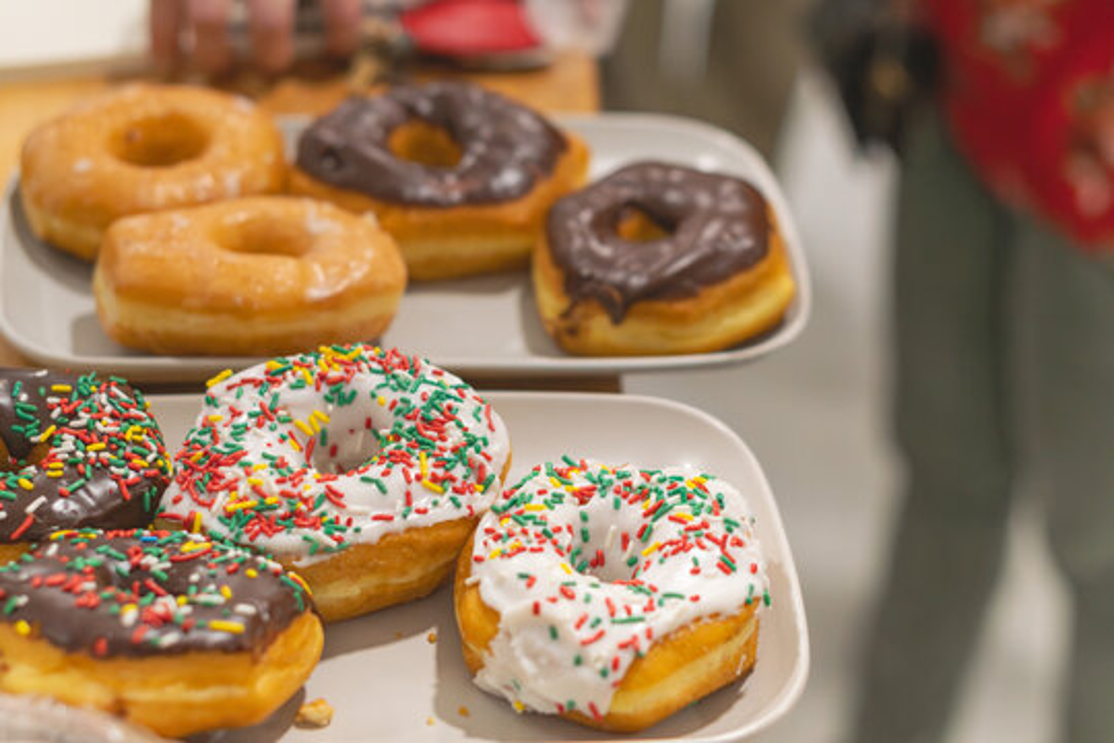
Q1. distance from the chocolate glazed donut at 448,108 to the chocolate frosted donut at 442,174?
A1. 4.3 cm

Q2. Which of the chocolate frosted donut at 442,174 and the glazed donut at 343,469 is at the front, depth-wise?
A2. the glazed donut

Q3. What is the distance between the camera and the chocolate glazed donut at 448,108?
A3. 63.0 cm

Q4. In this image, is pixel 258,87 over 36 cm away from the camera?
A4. yes

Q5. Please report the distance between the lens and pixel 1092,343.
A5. 63.5 cm

